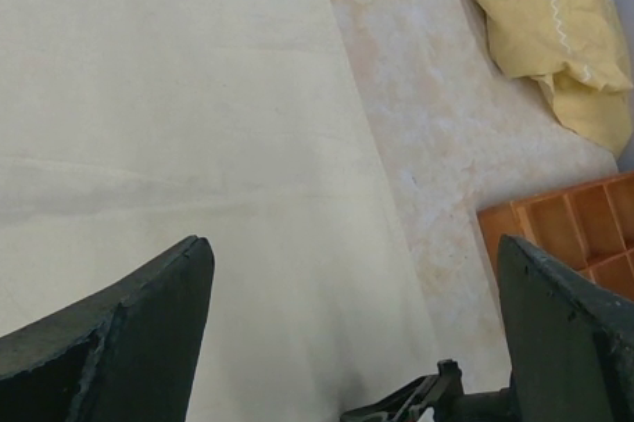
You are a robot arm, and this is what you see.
How far forward is the cream cloth sheet at pixel (54, 85), measured from the fingertips along where the gripper points? I need it in centimeters.
Answer: 23.0 cm from the fingertips.
Is the cream cloth sheet at pixel (54, 85) left or right of the gripper, and by how much? I need it in centimeters.
Answer: 20.8 cm left to line up with the cream cloth sheet at pixel (54, 85).
